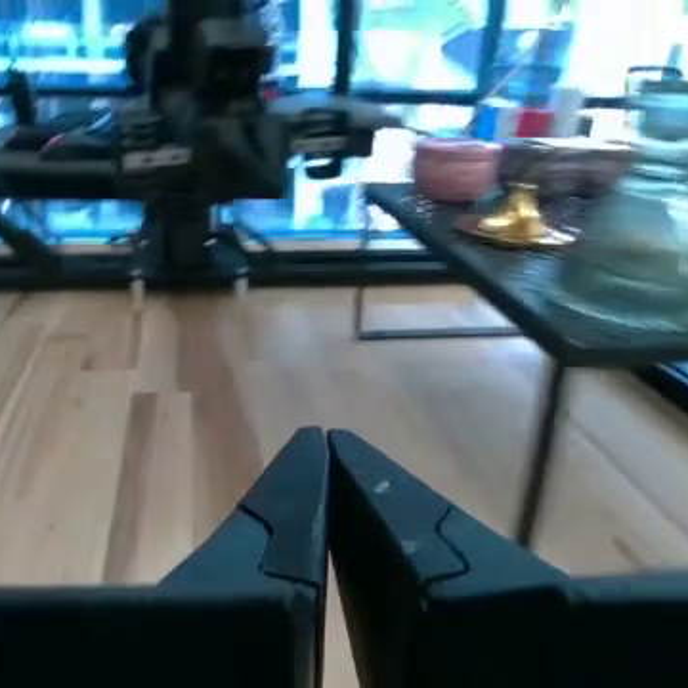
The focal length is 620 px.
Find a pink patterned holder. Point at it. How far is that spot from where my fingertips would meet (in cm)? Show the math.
Where the fingertips would meet: pixel (338, 453), depth ≈ 10.9 cm
Pink patterned holder: pixel (451, 161), depth ≈ 45.1 cm
Forward = object depth - fingertip depth = 45.1 - 10.9 = 34.2 cm
Right of the fingertips ≈ 11.6 cm
Down from the fingertips ≈ -15.4 cm
Distance = √(forward² + right² + down²) = √(34.2² + 11.6² + (-15.4)²) = 39.3 cm
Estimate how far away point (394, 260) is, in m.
0.714
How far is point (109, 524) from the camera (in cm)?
33.3
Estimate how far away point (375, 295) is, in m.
0.664
